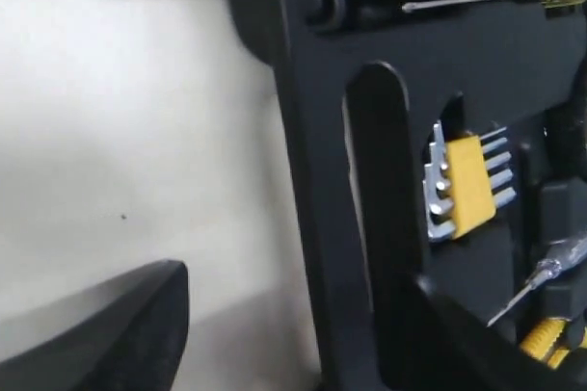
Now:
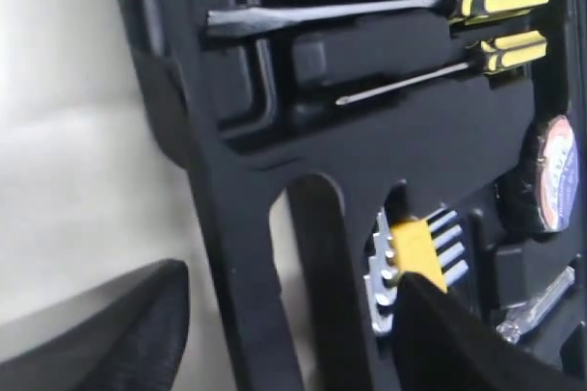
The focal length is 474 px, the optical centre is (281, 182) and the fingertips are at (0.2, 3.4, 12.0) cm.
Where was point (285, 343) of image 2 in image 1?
[349, 211]
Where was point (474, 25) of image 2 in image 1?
out of view
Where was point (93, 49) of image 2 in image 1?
out of view
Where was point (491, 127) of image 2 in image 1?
[544, 56]
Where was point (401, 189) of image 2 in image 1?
[459, 101]
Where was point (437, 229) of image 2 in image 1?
[488, 152]
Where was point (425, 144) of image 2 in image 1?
[483, 61]
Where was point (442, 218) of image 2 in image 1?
[494, 142]
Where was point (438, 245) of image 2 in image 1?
[489, 166]
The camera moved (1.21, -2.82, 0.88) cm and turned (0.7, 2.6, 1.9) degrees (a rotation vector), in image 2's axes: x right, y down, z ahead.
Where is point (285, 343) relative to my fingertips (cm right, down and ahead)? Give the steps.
Match in image 1: (349, 211)
Lens distortion: small
Corrected for the turn = (349, 211) rotated by (-0.7, -2.6, -1.9) degrees = (328, 215)
Disparity in y = 215 - 343 = -128 px
Pixels from centre = 215 - 182 = 33 px
Depth = (focal length * move down - pixels from centre * move ahead) / disparity = (474 * (-2.82) - 33 * 0.88) / (-128) = (-1336.68 - 29.04) / (-128) = -1365.72 / (-128) = 10.7 cm
Right of the camera = (x - centre x) * depth / focal length = (285 - 281) * 10.7 / 474 = 0.1 cm
Down from the camera = (y - centre y) * depth / focal length = (343 - 182) * 10.7 / 474 = 3.6 cm
From the fingertips = (right, down, depth) - fingertips = (0.1, 3.6, 10.7) - (0.2, 3.4, 12.0) = (-0.1, 0.2, -1.3) cm
If I closed now, would that point be between the fingertips? yes
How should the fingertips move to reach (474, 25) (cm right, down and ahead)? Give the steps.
Match in image 1: out of view, so can't triangulate
Estimated depth: about 18.5 cm
Right of the camera = (x - centre x) * depth / focal length = (474 - 281) * 18.5 / 474 = 7.5 cm
Down from the camera = (y - centre y) * depth / focal length = (25 - 182) * 18.5 / 474 = -6.1 cm
From the fingertips = (right, down, depth) - fingertips = (7.5, -6.1, 18.5) - (0.2, 3.4, 12.0) = (7.3, -9.5, 6.5) cm
If I closed now, would that point be between the fingertips? no
